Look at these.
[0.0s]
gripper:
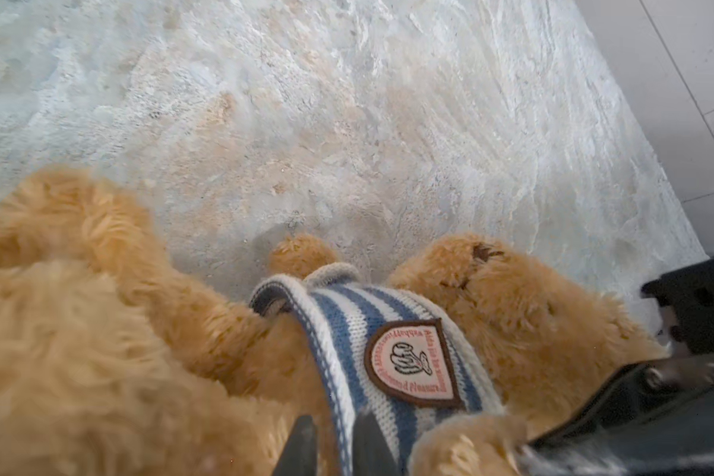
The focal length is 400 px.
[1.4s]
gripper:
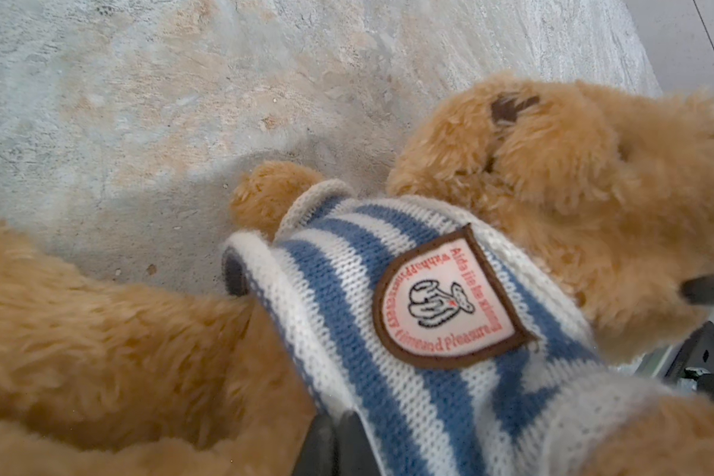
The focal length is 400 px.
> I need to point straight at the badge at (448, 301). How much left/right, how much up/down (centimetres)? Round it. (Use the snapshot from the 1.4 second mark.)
right by 3 and up by 2
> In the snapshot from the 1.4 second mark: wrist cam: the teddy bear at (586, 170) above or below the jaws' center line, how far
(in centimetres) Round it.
up by 5
